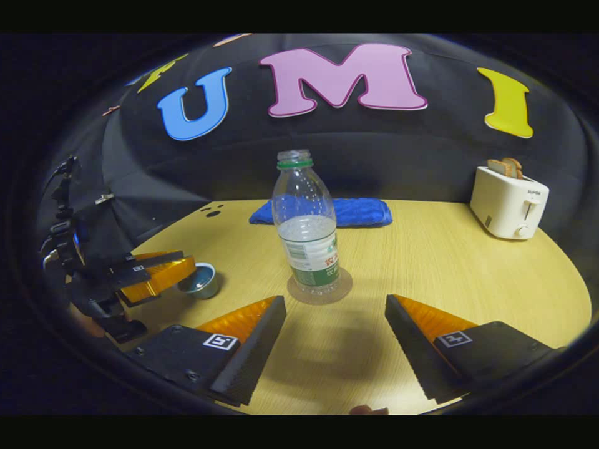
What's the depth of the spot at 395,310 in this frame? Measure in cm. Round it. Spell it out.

Eleven centimetres

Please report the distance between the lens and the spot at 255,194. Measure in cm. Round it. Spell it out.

Seventy centimetres

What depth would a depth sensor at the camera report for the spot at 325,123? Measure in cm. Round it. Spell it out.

Forty-six centimetres

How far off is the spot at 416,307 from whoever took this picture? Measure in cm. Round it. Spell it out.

Ten centimetres

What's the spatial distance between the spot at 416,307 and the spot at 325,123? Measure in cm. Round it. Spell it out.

Fifty-four centimetres

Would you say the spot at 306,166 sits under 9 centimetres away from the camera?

No

